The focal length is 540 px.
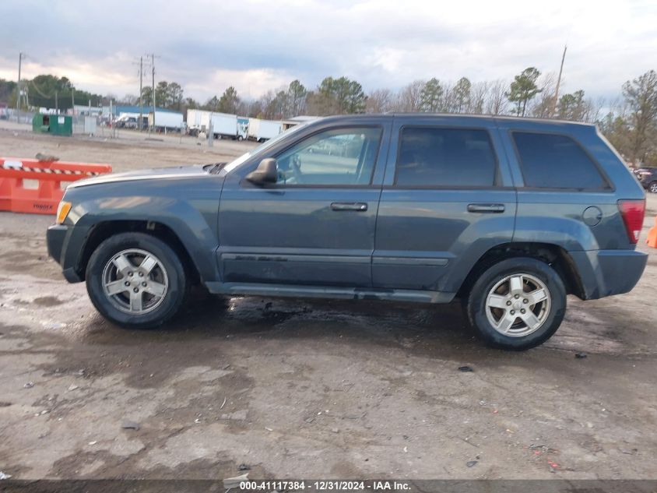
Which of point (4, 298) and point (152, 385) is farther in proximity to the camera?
point (4, 298)

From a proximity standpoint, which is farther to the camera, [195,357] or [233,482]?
[195,357]

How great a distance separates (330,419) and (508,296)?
199 centimetres

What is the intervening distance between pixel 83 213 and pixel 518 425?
12.2ft

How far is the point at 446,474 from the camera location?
2.88 metres

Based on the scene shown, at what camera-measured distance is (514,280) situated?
4.49 metres

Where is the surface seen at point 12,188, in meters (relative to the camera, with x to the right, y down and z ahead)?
(-5.61, -1.02, 9.67)

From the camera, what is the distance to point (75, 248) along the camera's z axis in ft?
15.1

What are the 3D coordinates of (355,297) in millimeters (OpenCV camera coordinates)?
(222, 425, 4500)

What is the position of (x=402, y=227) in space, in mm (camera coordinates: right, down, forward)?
(592, -150, 4371)

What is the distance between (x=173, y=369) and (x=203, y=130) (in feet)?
241

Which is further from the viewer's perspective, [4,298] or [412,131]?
[4,298]

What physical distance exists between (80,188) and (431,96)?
36.1 m

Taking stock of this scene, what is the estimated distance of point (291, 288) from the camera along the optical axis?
14.9 feet

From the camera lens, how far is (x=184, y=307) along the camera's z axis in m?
4.83

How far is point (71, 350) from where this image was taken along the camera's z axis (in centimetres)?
426

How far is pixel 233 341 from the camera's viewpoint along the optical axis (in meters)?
4.55

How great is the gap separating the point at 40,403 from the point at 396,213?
2832mm

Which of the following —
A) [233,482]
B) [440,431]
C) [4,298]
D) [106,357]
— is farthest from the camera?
[4,298]

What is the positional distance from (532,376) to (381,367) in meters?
1.17

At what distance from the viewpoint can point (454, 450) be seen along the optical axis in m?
3.11

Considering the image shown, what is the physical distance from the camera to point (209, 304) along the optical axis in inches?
215

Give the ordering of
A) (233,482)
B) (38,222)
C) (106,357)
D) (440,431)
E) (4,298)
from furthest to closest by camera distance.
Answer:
(38,222), (4,298), (106,357), (440,431), (233,482)
